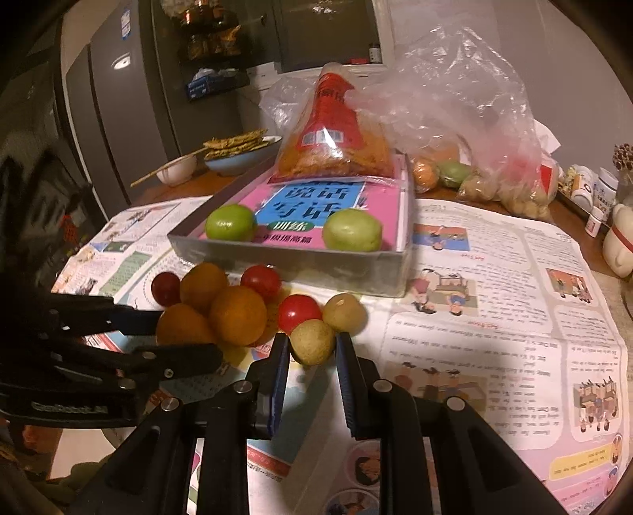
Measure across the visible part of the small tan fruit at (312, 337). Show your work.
Real span ≈ 2.4 cm
Edge pixels: (309, 320), (317, 364)
Apparent span = √((317 − 309)² + (364 − 320)²) = 45 px
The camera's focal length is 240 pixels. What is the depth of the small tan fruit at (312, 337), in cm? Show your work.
Depth = focal length × real span ÷ apparent span = 240 × 2.4 ÷ 45 = 12.8 cm
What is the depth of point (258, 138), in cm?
48.7
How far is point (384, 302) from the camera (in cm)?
16.8
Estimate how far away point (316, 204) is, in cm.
27.3
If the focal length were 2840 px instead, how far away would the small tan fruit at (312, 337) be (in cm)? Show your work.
Depth = focal length × real span ÷ apparent span = 2840 × 2.4 ÷ 45 = 151.5 cm
